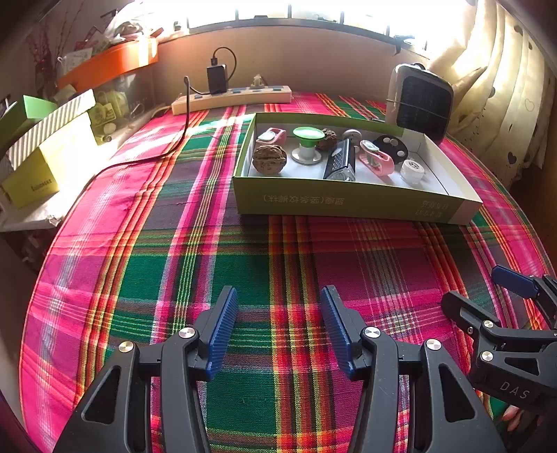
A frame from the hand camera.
Looking through the camera, the power strip near (232,99) is about 14.3 inches away.
The estimated depth of the black torch-like light near (339,164) from the camera is 6.8 inches.
The camera sees the walnut near (269,159) at a depth of 7.3 inches.
From the lens, the black disc near (392,146) is about 8.7 inches away.
Out of the white cap near (413,171) and the shallow green-and-white box near (348,204), the one further from the camera is the white cap.
Measured from the camera, the spot at (300,208) is 6.4 inches away.
